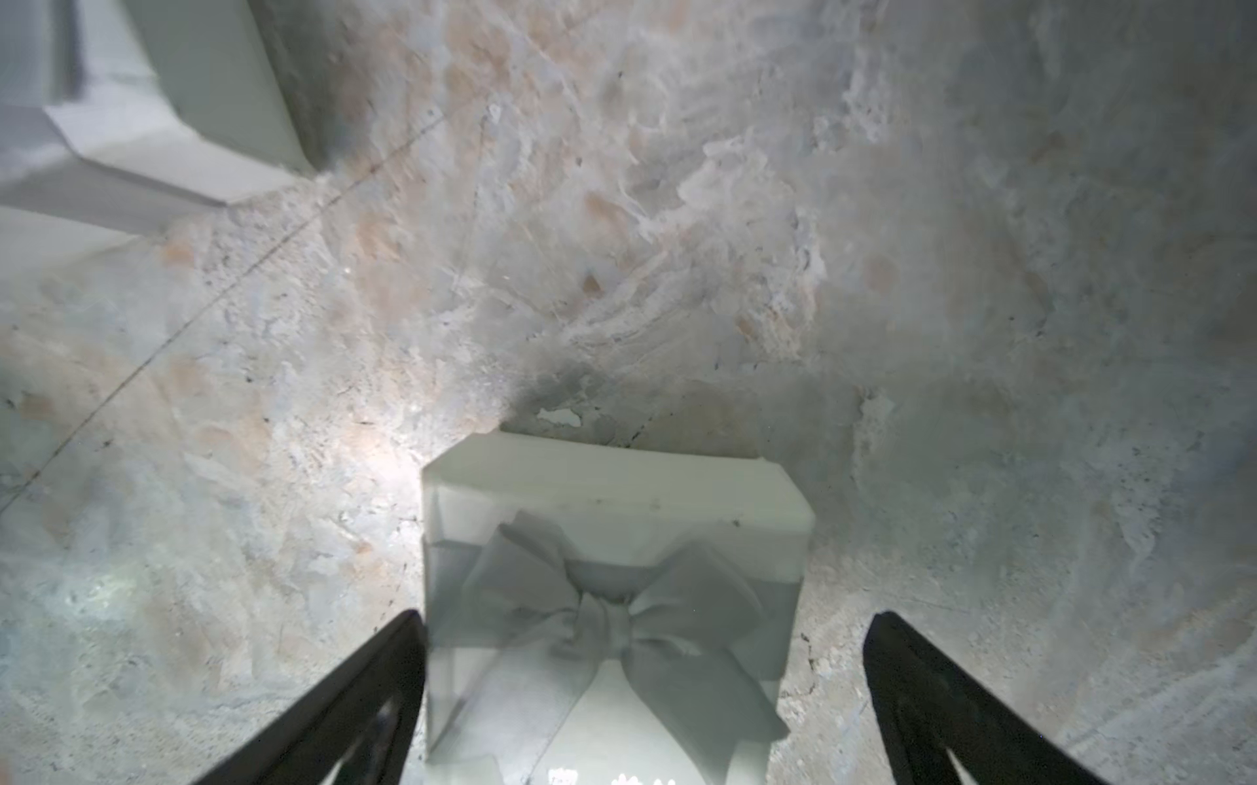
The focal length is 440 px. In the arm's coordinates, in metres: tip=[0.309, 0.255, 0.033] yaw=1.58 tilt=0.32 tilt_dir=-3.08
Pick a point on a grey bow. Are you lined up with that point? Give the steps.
Grey bow: at (491, 723)
Spot straight below the gripper: (643, 567)
Offset right in the picture ≈ -0.027 m
Offset up in the picture ≈ -0.006 m
Picture right, in the arm's axes = (cos(yaw), sin(yaw)) = (cos(1.58), sin(1.58)) = (-0.009, 1.000)
Picture up, in the arm's axes = (-sin(yaw), cos(yaw)) = (-1.000, -0.009)
Move = offset right · picture right + offset up · picture up = -0.027 · (-0.009, 1.000) + (-0.006) · (-1.000, -0.009) = (0.006, -0.027) m
New position = tip + move = (0.309, 0.255) + (0.006, -0.027) = (0.315, 0.228) m
Distance to move = √(0.006² + (-0.027)²) = 0.028 m
Lined up (within 0.02 m)? 0.028 ≥ 0.02, so no
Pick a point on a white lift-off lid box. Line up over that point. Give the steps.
White lift-off lid box: at (648, 519)
Spot straight below the gripper: (643, 567)
Offset right in the picture ≈ 0.001 m
Offset up in the picture ≈ 0.030 m
Picture right, in the arm's axes = (cos(yaw), sin(yaw)) = (cos(1.58), sin(1.58)) = (-0.009, 1.000)
Picture up, in the arm's axes = (-sin(yaw), cos(yaw)) = (-1.000, -0.009)
Move = offset right · picture right + offset up · picture up = 0.001 · (-0.009, 1.000) + 0.030 · (-1.000, -0.009) = (-0.030, 0.001) m
New position = tip + move = (0.309, 0.255) + (-0.030, 0.001) = (0.279, 0.256) m
Distance to move = √((-0.030)² + 0.001²) = 0.030 m
Lined up before moving (within 0.02 m)? 0.030 ≥ 0.02, so no
